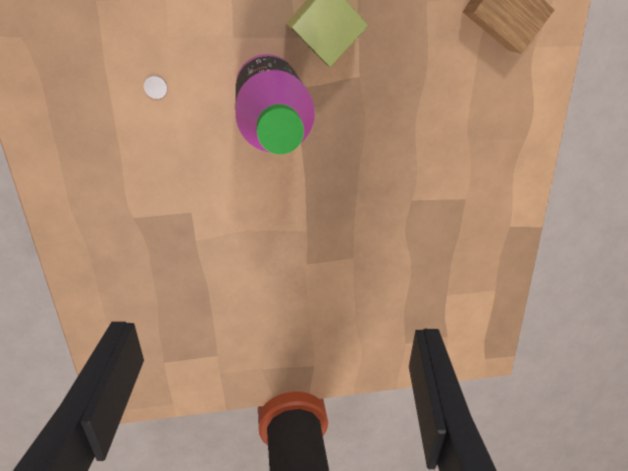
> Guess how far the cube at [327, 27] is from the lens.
39.0 centimeters
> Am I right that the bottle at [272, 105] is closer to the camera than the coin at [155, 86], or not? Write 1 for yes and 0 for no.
1
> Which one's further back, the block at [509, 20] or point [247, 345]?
Point [247, 345]
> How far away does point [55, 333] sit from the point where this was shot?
158.8 centimeters
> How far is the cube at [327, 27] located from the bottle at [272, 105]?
11.8 centimeters
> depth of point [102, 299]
52.5 centimeters
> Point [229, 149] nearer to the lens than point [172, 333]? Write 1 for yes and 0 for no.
1
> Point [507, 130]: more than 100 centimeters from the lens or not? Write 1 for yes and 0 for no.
0
